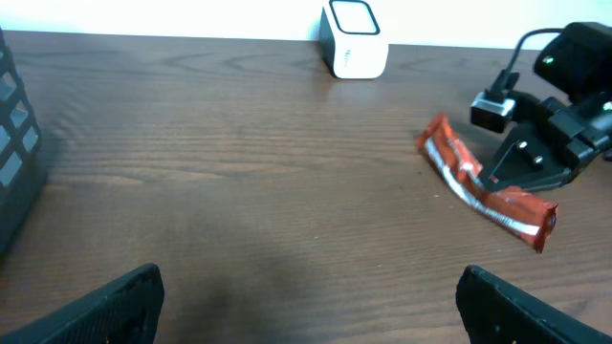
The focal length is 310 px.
If we only count the gripper's forward direction, how far is the small orange packet at pixel (514, 209) from the fingertips? Measure in centimetres. Leave out the unit.
=> 18
lateral offset of the small orange packet at pixel (514, 209) from the gripper fingers? Measure in centimetres. Leave out the unit. Positive means right.
=> 20
